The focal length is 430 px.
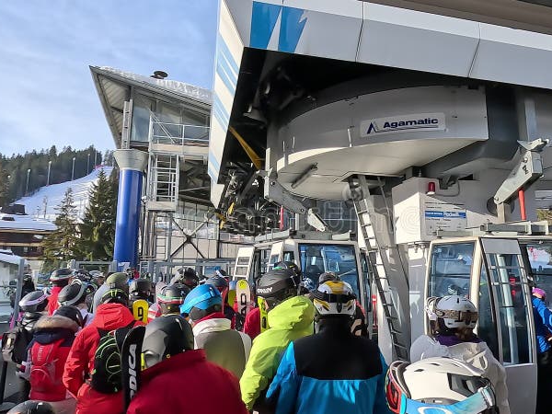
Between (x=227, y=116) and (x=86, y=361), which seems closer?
(x=86, y=361)

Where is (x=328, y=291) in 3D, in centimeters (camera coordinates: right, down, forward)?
(29, 46, 235)

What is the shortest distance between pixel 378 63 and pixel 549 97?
305 cm

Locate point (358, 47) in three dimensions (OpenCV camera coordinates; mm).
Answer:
(807, -1561, 4161)

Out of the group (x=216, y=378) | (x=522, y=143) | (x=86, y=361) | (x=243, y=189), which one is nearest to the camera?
(x=216, y=378)

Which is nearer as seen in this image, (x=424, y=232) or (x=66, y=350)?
(x=66, y=350)

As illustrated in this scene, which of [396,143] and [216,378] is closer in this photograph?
[216,378]

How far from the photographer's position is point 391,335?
6706mm

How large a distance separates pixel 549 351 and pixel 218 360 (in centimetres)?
383

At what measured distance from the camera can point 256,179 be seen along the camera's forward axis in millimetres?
11311

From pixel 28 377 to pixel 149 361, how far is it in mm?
2827

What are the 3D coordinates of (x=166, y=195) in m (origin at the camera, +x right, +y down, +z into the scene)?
(-5.02, -0.53, 19.95)

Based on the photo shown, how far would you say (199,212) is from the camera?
1157 inches

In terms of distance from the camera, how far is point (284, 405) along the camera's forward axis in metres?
2.09

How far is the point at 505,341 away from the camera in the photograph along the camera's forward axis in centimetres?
413

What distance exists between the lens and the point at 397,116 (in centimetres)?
560

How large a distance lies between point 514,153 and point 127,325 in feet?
16.9

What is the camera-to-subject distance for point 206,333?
311 centimetres

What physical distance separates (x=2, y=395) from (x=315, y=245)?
5.06 metres

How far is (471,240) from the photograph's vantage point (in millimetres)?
4438

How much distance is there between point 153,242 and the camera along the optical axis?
2244cm

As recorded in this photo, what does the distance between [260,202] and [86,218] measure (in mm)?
26150

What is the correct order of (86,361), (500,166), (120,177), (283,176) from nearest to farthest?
(86,361) → (500,166) → (283,176) → (120,177)
